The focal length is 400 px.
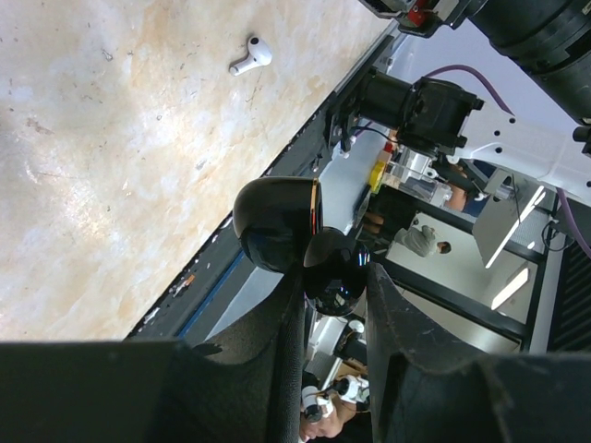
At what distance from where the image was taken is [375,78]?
497 mm

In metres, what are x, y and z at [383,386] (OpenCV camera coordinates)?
(0.020, 0.037, 0.087)

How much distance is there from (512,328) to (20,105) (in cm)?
468.3

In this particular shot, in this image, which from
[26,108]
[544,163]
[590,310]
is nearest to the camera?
[26,108]

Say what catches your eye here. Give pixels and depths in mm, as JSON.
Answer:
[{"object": "black charging case", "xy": [279, 231], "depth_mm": 133}]

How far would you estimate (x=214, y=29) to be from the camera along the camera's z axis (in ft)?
0.72

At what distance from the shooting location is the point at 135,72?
0.19 metres

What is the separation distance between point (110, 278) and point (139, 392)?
224 millimetres

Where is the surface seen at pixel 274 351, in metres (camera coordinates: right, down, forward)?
(-0.004, 0.024, 0.075)

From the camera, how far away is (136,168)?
0.21 meters

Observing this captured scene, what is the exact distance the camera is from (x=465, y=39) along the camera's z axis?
0.70m

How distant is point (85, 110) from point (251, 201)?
0.09 meters

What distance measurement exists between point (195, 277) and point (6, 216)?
0.18m

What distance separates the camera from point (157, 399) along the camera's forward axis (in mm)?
33

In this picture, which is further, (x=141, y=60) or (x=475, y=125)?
(x=475, y=125)

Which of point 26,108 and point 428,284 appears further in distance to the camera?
point 428,284

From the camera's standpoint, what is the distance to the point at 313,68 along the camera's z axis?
367 mm

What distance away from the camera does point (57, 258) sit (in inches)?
7.68
